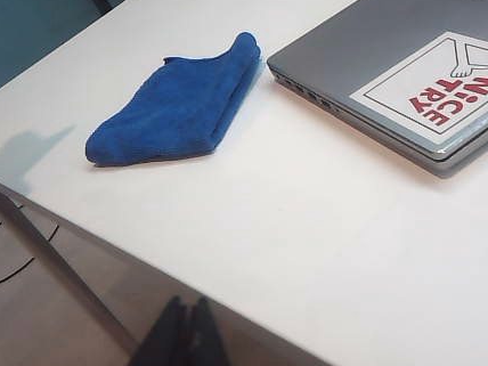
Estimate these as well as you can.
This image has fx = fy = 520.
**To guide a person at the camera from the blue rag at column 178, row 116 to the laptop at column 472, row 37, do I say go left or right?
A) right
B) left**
A

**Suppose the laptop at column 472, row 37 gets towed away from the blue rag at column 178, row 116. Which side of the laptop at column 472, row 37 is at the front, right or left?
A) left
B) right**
B

